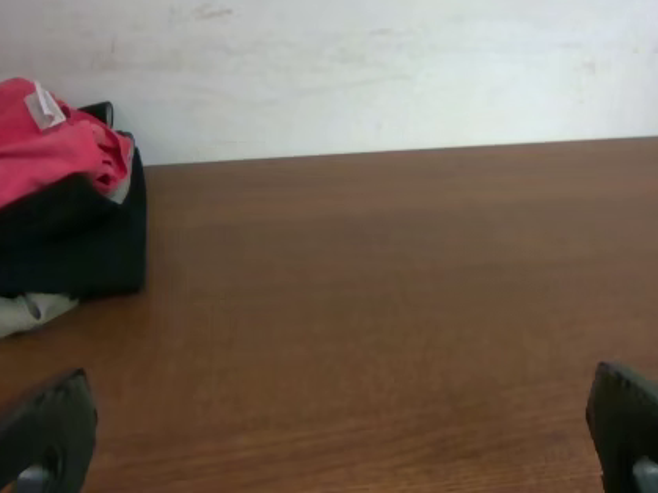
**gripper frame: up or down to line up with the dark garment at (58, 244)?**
down

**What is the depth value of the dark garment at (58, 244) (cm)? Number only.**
38.0

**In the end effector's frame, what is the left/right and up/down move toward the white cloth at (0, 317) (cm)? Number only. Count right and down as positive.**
-23.0, 14.0

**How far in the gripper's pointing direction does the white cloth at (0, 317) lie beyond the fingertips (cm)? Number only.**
20.0

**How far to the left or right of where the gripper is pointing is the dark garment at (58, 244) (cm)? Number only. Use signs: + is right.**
-21.5

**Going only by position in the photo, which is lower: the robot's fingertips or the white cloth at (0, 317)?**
the robot's fingertips

